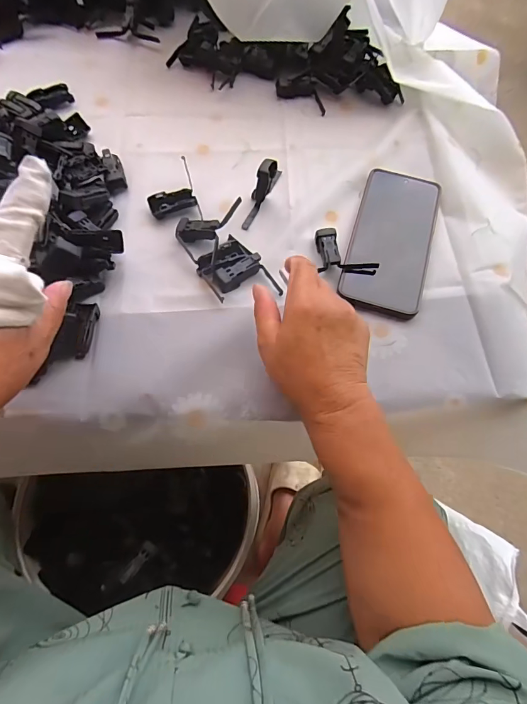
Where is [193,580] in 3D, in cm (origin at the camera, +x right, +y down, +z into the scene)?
(-8.2, 26.6, 44.6)

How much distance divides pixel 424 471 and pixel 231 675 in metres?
0.711

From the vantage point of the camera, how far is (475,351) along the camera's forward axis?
34.2 cm

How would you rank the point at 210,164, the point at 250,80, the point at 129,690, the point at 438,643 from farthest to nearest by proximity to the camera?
the point at 250,80
the point at 210,164
the point at 438,643
the point at 129,690

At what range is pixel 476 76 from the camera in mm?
476

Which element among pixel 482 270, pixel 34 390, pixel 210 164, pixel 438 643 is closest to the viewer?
pixel 438 643

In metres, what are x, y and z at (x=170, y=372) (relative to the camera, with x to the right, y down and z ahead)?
(-0.080, 0.018, 0.330)

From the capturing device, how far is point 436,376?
1.093 feet

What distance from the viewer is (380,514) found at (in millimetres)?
261

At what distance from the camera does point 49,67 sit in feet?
1.550

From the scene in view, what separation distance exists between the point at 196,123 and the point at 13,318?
0.339 metres

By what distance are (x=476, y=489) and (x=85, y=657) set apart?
0.826m

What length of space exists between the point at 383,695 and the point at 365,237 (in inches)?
13.85

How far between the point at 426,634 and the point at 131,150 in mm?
506

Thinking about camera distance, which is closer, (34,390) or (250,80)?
(34,390)

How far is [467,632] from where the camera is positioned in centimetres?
24.3

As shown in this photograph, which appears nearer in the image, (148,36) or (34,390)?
(34,390)

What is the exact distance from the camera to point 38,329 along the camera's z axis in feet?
0.807

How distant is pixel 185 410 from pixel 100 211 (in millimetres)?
215

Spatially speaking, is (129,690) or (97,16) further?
(97,16)

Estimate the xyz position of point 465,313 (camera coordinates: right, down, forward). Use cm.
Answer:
(18.9, -3.6, 35.8)

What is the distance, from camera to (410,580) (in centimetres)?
25.4

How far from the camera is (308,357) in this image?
270 millimetres
